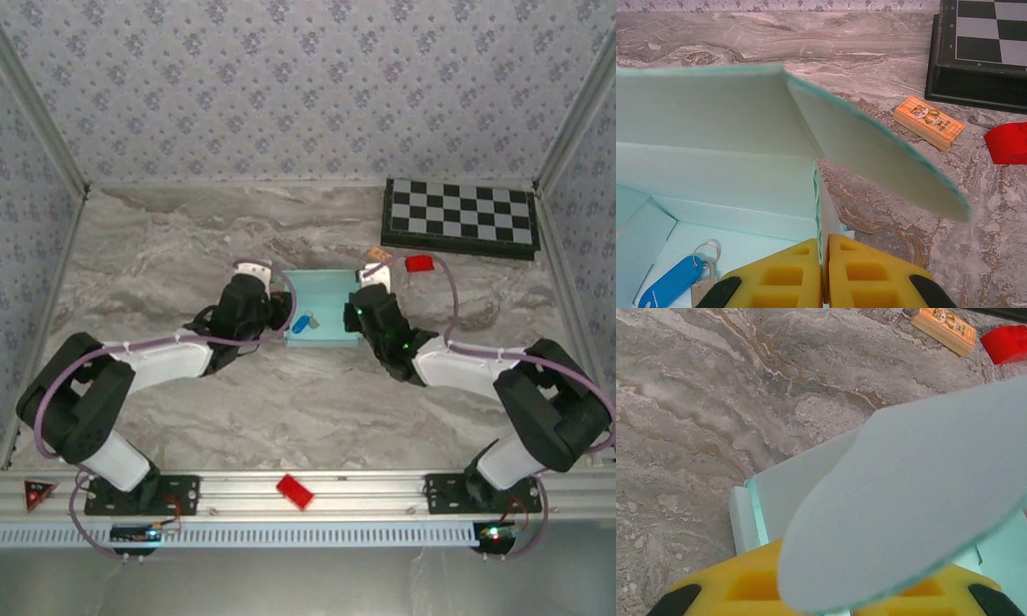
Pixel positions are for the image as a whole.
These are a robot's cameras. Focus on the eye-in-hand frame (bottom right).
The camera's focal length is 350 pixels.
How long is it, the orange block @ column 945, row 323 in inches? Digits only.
2.4
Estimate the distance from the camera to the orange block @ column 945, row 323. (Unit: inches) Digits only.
12.1
